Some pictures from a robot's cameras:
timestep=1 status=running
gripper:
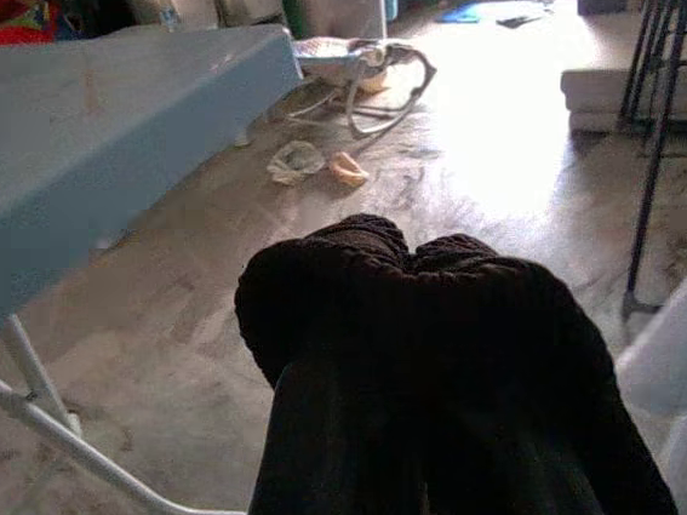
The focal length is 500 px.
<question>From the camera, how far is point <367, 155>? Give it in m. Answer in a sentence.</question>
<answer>It's roughly 1.60 m from the lens.</answer>
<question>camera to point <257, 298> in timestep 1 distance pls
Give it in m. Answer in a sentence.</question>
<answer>The depth is 0.08 m.</answer>
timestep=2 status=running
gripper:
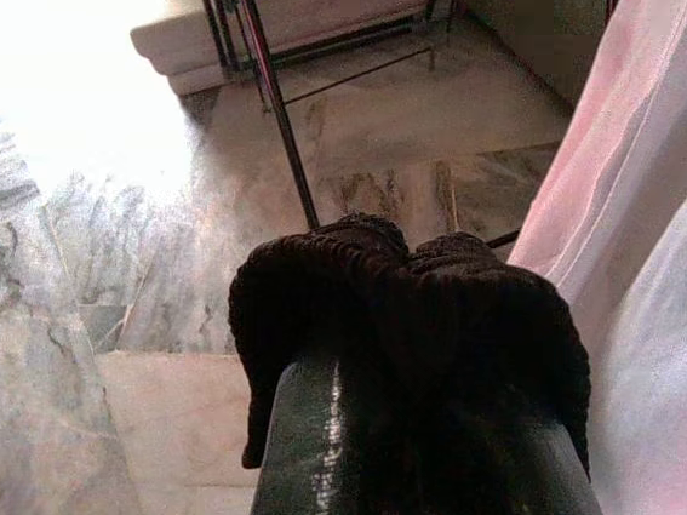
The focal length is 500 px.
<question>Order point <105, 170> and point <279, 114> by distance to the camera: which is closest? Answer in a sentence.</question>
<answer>Point <279, 114> is the nearer one.</answer>
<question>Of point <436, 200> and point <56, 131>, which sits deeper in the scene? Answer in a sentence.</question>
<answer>Point <56, 131> is further away.</answer>
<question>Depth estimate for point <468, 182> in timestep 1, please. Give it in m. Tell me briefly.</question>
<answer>Estimated at 1.38 m.</answer>
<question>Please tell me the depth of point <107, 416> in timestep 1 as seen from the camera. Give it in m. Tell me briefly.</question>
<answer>Maybe 0.99 m.</answer>
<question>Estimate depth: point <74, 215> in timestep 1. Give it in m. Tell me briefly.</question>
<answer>0.26 m.</answer>
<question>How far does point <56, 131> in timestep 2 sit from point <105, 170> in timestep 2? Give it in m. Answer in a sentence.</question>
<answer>My estimate is 0.22 m.</answer>
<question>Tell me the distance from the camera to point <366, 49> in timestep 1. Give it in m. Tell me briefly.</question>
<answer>Roughly 1.57 m from the viewpoint.</answer>
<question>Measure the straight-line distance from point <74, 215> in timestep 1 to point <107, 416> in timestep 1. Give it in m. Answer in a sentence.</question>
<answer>I'd say 0.86 m.</answer>
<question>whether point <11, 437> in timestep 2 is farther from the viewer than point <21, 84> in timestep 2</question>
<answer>No.</answer>
